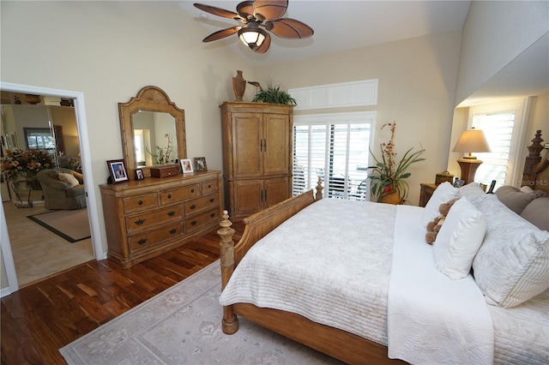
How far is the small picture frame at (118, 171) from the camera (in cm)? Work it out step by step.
Edges: (115, 159), (119, 182)
Actual size ≈ 28.7 cm
Size in pixels = sqrt((119 - 115)^2 + (182 - 159)^2) = 23 px
Focal length ≈ 240 px
Depth = focal length * actual size / size in pixels = 240 * 28.7 / 23 = 299.5 cm
